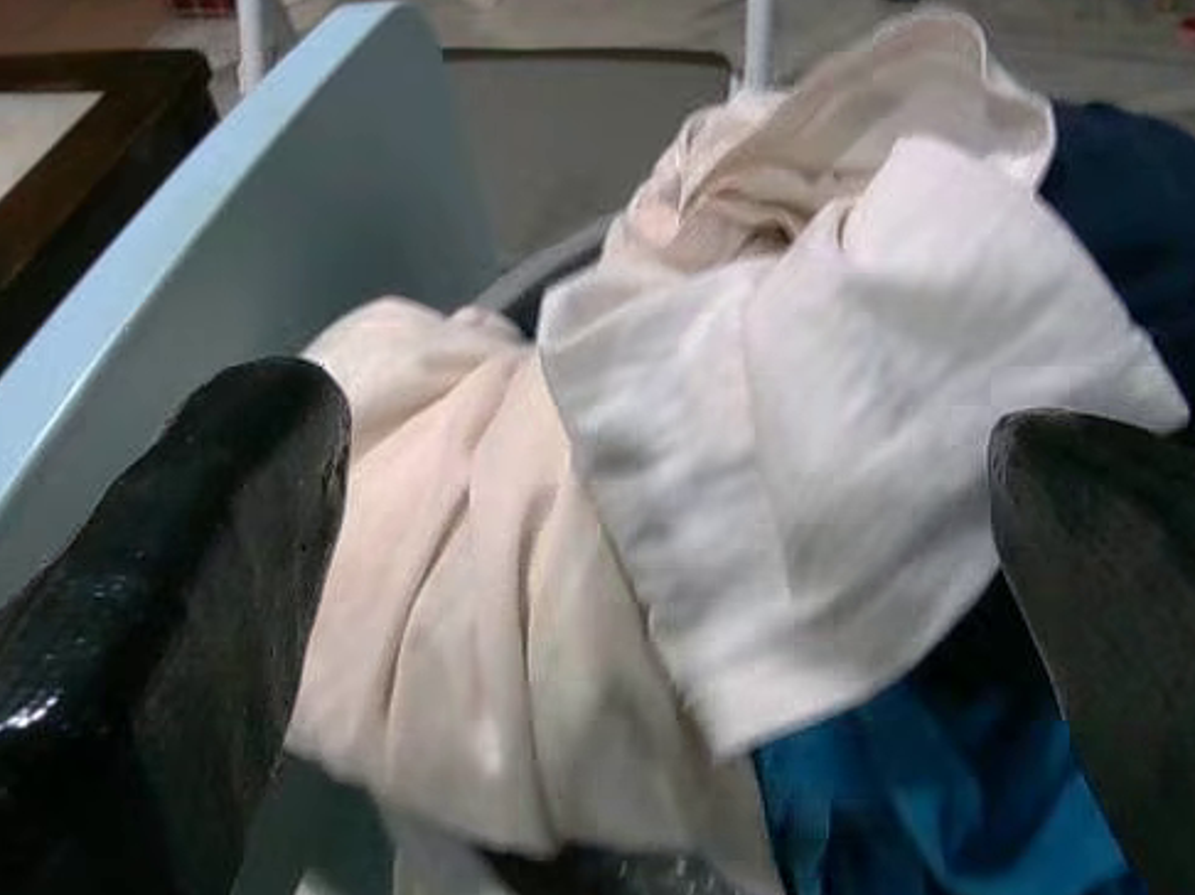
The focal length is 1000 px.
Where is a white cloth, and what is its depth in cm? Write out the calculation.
Location: (839, 281)
Edge pixels: (592, 493), (1092, 264)
Span in the image = √((1092 − 592)² + (493 − 264)²) = 550 px
Actual span ≈ 9.8 cm
Depth = focal length × actual span / span in the image = 1000 × 9.8 / 550 = 17.8 cm
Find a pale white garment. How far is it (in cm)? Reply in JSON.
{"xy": [485, 684], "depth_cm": 20.0}
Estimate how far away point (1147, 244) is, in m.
0.174
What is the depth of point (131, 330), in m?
0.277
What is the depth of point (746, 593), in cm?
17.5
